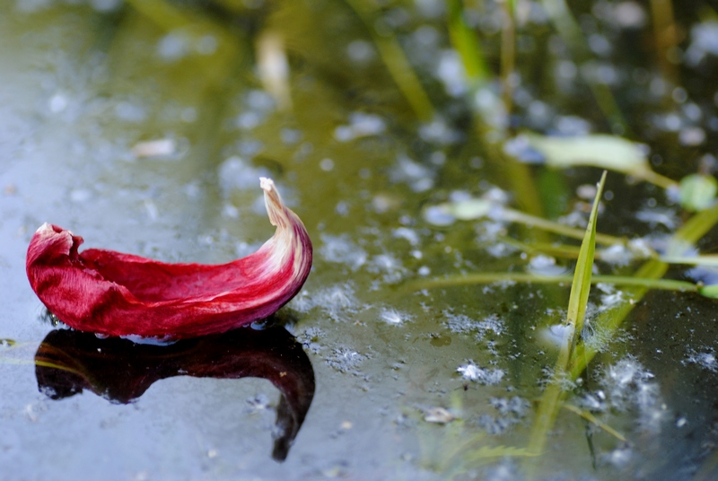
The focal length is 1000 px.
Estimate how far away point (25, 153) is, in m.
0.24
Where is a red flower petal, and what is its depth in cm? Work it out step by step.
Location: (169, 285)
Opposite edges: (37, 291), (309, 269)
Apparent size = √((309 − 37)² + (291 − 269)²) = 273 px
True size ≈ 5.0 cm
Distance from the camera = focal length × true size / apparent size = 1000 × 5.0 / 273 = 18.3 cm
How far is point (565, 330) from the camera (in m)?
0.19
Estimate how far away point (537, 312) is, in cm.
19.9
